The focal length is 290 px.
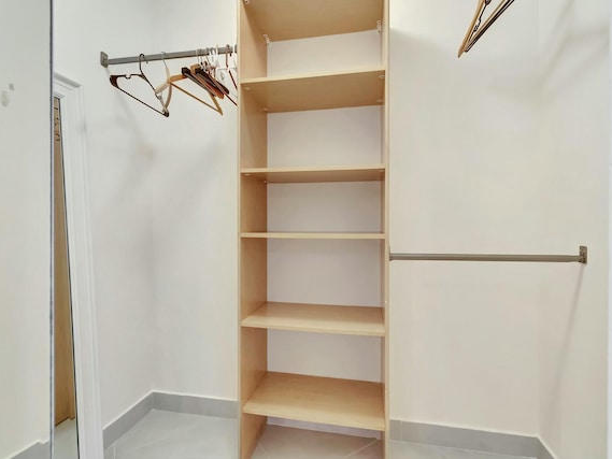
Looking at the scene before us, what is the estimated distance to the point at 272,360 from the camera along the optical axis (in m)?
1.65

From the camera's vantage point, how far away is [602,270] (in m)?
1.00

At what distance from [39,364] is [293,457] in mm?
1140

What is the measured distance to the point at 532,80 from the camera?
1361 mm

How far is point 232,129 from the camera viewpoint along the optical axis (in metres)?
1.65

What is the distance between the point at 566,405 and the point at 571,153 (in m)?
1.02

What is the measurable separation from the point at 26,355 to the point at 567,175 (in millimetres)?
1989

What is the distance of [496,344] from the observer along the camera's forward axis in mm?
1413

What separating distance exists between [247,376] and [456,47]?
1.89 metres

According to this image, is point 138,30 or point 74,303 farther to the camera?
point 138,30

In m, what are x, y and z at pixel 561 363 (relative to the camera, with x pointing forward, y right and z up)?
(1.21, 1.07, -0.56)

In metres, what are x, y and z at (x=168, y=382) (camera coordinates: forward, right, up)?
(1.78, -0.84, -0.93)

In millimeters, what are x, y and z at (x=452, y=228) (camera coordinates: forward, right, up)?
(1447, 730, 5)

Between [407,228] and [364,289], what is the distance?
39cm

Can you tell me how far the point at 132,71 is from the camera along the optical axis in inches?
62.2

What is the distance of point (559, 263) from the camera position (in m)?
1.24

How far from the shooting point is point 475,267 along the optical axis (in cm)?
143

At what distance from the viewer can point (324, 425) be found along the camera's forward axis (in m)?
1.59

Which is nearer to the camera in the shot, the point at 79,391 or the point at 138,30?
the point at 79,391

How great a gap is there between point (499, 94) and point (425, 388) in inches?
59.1
